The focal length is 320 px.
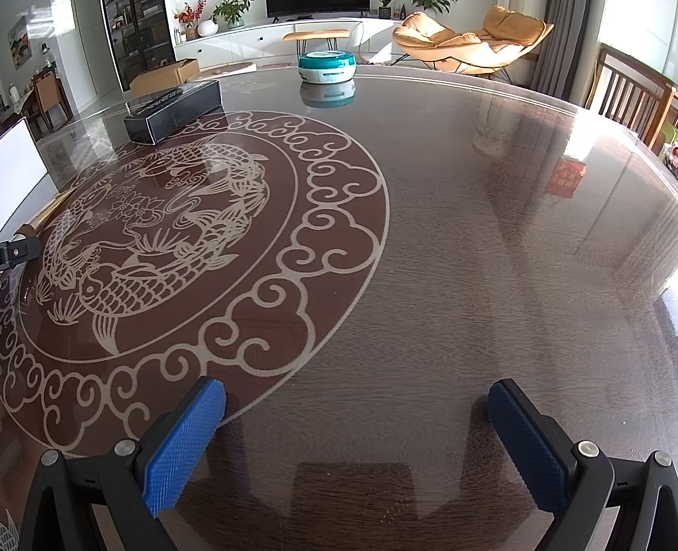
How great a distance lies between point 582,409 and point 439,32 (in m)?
2.390

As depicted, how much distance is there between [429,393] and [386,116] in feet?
0.888

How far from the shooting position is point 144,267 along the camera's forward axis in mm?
166

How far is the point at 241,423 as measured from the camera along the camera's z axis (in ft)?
0.366

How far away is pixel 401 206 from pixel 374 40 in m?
2.897

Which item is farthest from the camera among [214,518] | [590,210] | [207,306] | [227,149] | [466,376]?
[227,149]

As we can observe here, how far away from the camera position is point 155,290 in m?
0.155

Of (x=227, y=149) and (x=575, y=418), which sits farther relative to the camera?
(x=227, y=149)

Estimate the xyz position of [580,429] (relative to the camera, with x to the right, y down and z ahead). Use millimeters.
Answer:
(107, 69, 97)

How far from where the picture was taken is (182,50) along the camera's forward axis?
7.363ft

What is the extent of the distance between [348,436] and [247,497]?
0.154 ft

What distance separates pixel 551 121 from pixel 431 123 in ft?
0.678

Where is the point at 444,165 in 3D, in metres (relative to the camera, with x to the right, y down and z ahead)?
(0.081, -0.086, 0.223)

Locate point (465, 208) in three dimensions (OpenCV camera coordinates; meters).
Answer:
(0.082, -0.044, 0.190)

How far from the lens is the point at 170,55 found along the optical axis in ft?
7.684

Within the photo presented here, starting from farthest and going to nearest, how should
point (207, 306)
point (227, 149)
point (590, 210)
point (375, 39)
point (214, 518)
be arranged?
point (375, 39) → point (227, 149) → point (590, 210) → point (207, 306) → point (214, 518)

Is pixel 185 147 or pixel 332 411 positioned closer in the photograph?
pixel 332 411

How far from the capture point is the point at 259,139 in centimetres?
26.0

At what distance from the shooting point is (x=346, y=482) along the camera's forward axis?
0.316 ft

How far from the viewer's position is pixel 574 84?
195.3 centimetres

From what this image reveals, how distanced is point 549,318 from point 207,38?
11.017 ft

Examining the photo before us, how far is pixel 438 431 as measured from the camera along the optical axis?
4.20 inches

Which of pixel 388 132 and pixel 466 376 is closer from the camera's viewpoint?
pixel 466 376
